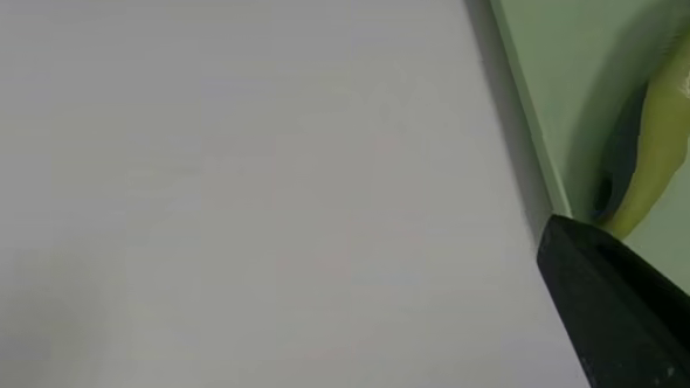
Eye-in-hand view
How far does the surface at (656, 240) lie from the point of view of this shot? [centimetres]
33.6
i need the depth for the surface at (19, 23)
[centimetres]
30.6
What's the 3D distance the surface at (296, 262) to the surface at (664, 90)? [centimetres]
16.2
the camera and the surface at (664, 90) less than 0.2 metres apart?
No.
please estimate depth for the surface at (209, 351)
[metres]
0.275
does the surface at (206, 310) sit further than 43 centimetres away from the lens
No.
